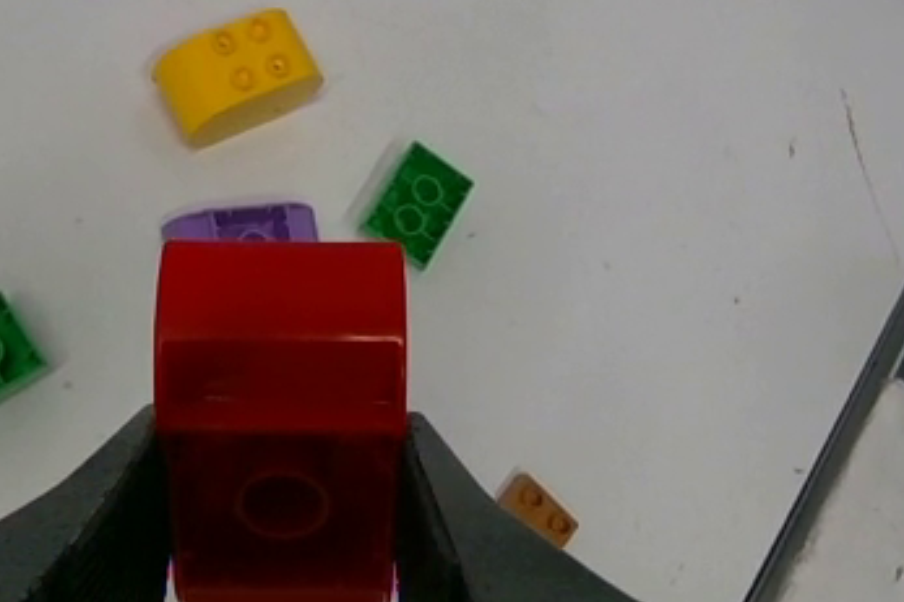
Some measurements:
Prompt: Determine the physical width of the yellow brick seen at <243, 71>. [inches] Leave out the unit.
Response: 1.5

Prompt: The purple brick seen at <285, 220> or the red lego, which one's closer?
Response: red lego

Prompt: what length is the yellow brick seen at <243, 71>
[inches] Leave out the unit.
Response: 2.3

